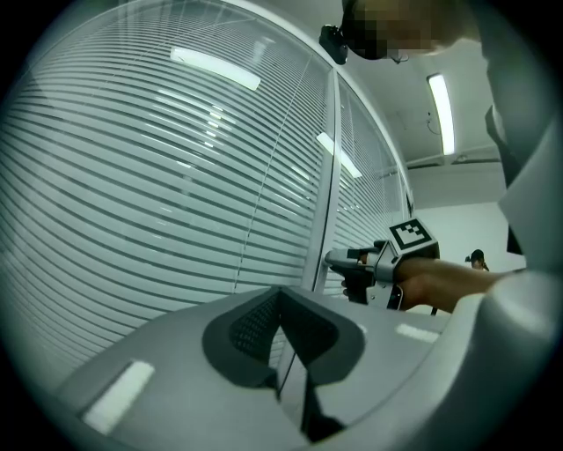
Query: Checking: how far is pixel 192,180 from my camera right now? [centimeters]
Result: 17.5 cm
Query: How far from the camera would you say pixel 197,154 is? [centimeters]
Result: 17.8 cm
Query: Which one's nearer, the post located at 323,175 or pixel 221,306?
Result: pixel 221,306
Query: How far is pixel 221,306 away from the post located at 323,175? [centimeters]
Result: 35.4 cm
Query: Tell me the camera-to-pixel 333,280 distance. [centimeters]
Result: 34.3 cm
